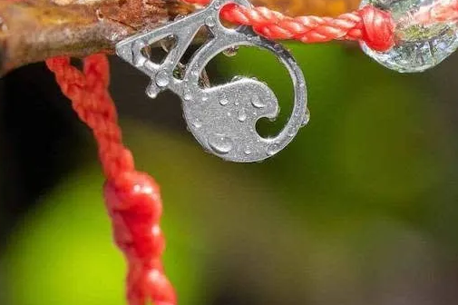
Q1. Please report the distance between the lens and the translucent bead located at (416, 17). Answer in centimeters. A rough figure will do. Just the number.
A1. 8

Q2. Where along the depth axis is the metal charm pendant located at (223, 101), counting from the camera? Answer in centimeters. A rough figure will do. Just the number.
A2. 8

